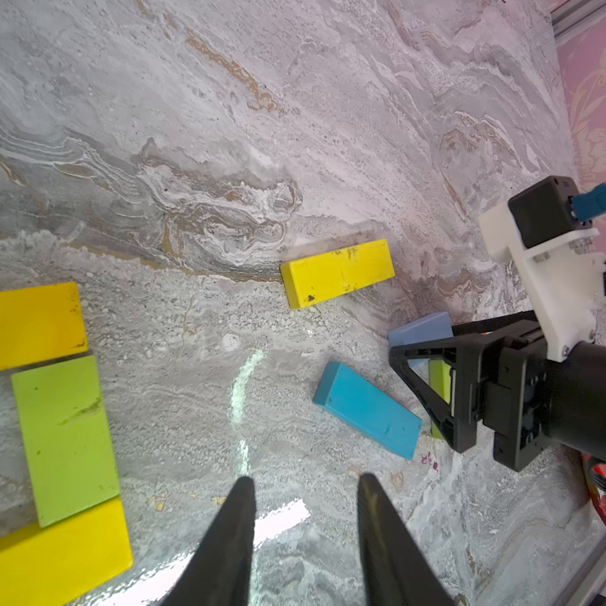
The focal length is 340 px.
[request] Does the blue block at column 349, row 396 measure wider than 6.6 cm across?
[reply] no
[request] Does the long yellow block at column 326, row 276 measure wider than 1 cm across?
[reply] yes
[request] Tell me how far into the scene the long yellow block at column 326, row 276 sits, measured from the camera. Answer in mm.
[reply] 227 mm
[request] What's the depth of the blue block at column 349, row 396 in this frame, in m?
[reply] 0.226 m
